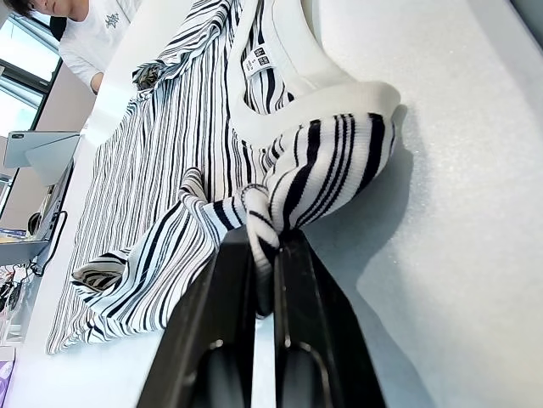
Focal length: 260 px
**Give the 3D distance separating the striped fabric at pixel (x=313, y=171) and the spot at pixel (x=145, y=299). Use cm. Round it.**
about 15 centimeters

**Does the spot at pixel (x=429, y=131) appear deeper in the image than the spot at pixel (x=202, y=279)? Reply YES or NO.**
YES

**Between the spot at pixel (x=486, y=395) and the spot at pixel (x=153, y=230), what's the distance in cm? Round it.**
about 19 centimeters

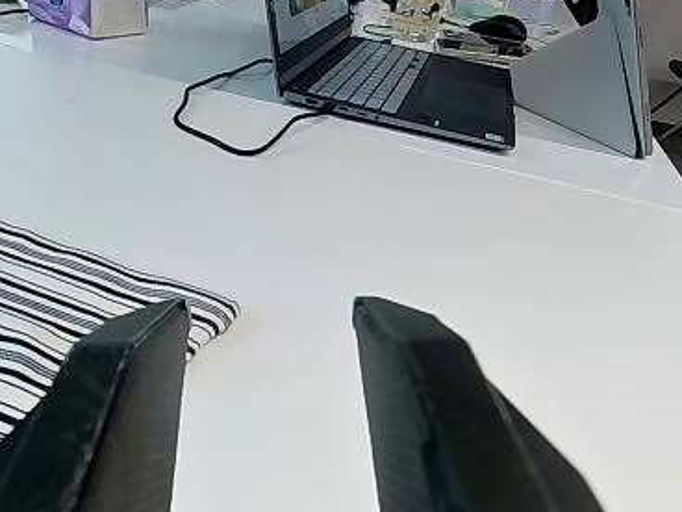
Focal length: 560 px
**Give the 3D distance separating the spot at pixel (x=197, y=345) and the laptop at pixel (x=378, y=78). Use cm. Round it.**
about 47 centimeters

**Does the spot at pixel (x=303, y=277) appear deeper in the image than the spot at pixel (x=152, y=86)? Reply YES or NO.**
NO

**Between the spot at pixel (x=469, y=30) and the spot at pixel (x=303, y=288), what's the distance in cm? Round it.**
about 77 centimeters

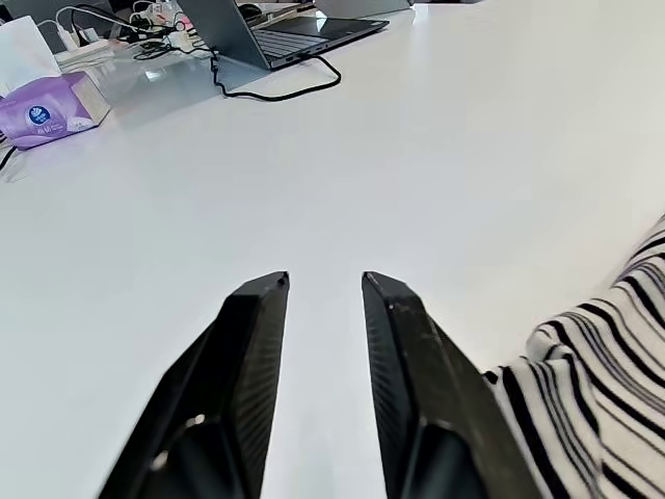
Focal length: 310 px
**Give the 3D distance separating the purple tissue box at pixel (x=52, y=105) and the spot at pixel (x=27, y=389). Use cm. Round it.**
about 44 centimeters

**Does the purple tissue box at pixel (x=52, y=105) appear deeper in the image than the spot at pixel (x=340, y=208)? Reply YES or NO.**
YES

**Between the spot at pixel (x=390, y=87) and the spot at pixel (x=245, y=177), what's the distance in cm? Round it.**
about 23 centimeters

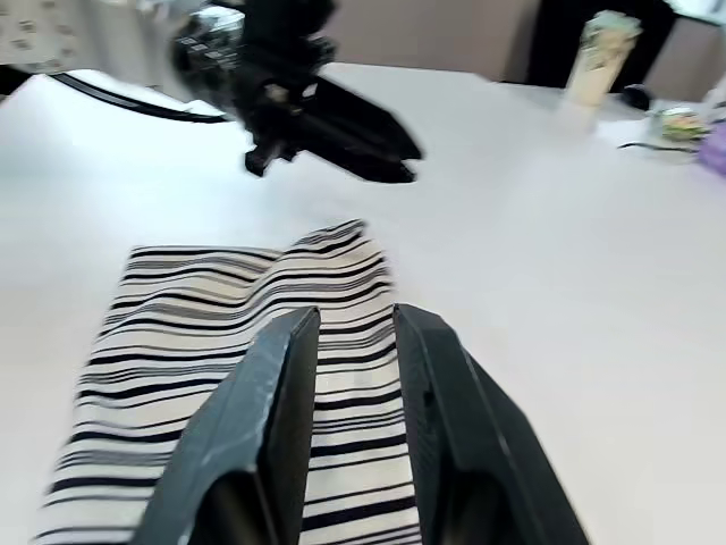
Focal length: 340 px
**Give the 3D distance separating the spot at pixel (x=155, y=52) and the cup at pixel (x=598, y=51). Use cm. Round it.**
about 78 centimeters

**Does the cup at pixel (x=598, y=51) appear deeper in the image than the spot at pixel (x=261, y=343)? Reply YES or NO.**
YES

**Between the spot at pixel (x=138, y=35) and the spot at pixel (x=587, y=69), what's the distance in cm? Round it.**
about 79 centimeters

